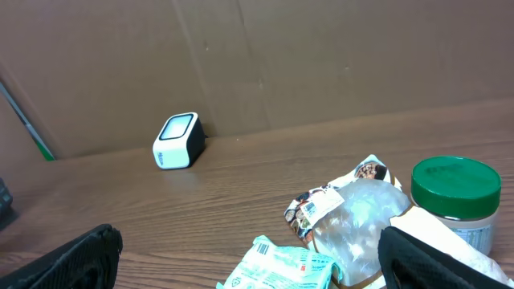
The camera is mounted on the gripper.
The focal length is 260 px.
how far do I still have to push forward to be even with the teal packet near (281, 269)
Report lengths in centimetres.

11.6

Identify whether the teal packet near (281, 269) is left or right of the gripper in the image.

right

Up-down offset from the TCP line to the teal packet near (281, 269), per the wrist camera (centimetres)? Use signs: + is up.

-15.6

